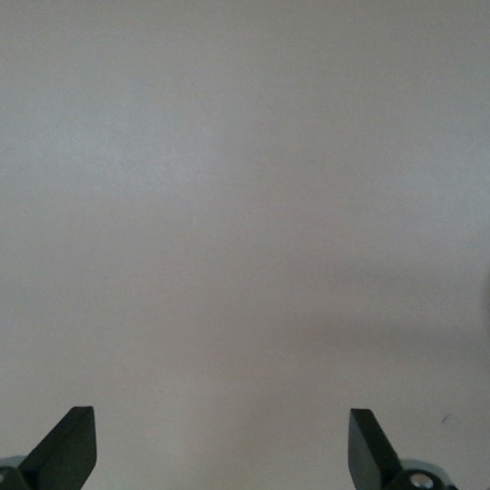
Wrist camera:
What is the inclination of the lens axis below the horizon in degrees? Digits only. 84
